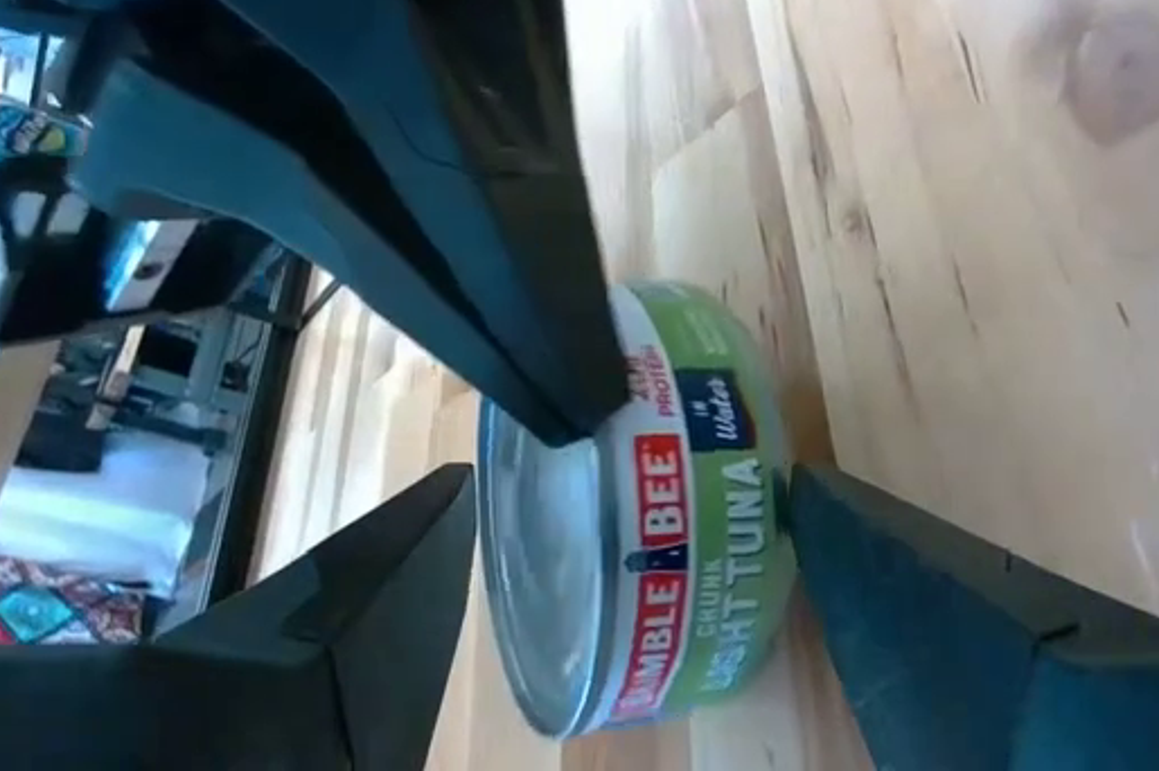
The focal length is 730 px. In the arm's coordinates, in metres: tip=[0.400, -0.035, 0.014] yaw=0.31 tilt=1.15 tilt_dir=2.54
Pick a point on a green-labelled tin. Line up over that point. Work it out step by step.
Green-labelled tin: at (639, 555)
Where the gripper would land: (642, 498)
Error right in the image ≈ 0.008 m
Error up in the image ≈ -0.011 m
Image right, in the arm's axes = (cos(yaw), sin(yaw)) = (cos(0.31), sin(0.31)) = (0.952, 0.305)
Image up, in the arm's axes = (-sin(yaw), cos(yaw)) = (-0.305, 0.952)
Move = error right * image right + error up * image up = 0.008 * (0.952, 0.305) + (-0.011) * (-0.305, 0.952) = (0.011, -0.008) m
Goal = tip + move = (0.400, -0.035) + (0.011, -0.008) = (0.411, -0.043) m
Distance to move = sqrt(0.011^2 + (-0.008)^2) = 0.014 m
Lined up before moving (within 0.02 m)? 0.014 < 0.02, so yes
